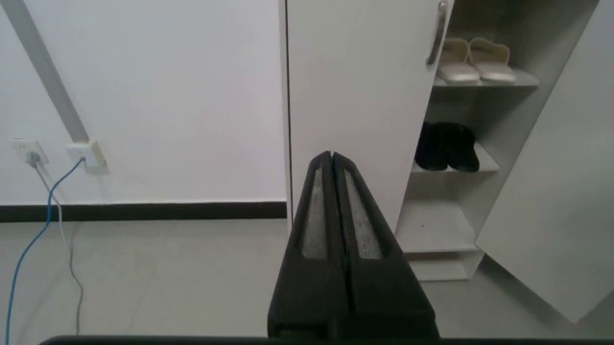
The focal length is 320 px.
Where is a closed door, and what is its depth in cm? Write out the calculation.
Location: (360, 125)
Edges: (290, 116), (424, 116)
Span in the image = 424 - 290 = 134 px
Real span ≈ 22.1 cm
Distance from the camera = focal length · real span / span in the image = 320 · 22.1 / 134 = 52.8 cm
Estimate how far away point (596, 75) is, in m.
0.464
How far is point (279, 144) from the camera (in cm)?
82.3
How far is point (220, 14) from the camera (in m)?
0.639
